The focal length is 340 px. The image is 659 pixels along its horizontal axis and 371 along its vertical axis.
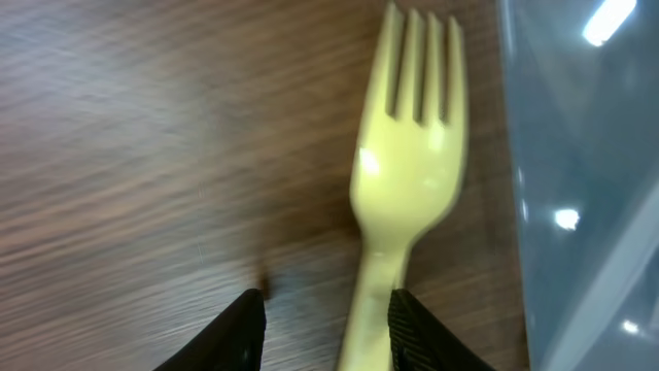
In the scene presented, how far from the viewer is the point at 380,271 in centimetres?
9.5

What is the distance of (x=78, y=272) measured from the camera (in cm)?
9.3

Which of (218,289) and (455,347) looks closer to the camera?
(455,347)

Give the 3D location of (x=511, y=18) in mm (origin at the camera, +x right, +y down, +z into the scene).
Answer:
(43, -40, 78)

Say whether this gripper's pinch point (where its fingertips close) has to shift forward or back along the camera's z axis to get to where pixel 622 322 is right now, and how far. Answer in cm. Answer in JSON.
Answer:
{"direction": "forward", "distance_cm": 1.7}

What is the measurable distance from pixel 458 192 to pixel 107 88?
92 millimetres

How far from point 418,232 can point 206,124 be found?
0.060 meters

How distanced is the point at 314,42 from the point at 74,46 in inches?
2.11

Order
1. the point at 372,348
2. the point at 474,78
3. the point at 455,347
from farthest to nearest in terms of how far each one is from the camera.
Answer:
the point at 372,348
the point at 474,78
the point at 455,347

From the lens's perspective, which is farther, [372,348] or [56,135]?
[372,348]

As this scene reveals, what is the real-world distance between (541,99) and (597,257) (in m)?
0.056

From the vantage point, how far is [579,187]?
93 millimetres

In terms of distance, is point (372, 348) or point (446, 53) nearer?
point (446, 53)

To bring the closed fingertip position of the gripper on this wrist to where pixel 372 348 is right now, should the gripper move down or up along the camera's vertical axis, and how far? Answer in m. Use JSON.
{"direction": "down", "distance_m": 0.017}

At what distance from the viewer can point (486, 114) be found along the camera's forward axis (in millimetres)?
85

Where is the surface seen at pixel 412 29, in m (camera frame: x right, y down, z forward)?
(0.019, -0.036, 0.076)

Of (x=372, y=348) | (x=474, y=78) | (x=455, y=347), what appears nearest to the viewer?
(x=455, y=347)

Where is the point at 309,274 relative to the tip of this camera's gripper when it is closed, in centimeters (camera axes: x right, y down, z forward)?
(-0.5, -0.8, 0.3)

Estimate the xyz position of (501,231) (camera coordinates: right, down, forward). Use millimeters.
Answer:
(50, 13, 98)

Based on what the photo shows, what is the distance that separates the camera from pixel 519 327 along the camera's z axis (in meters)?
0.111

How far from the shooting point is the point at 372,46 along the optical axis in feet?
0.256

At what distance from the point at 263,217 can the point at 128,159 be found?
37mm

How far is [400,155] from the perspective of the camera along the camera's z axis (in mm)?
78

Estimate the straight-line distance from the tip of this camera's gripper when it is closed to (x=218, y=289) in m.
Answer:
0.032

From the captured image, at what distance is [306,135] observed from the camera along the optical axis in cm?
8.4

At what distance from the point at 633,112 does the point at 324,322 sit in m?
0.104

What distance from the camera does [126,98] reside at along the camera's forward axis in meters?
0.078
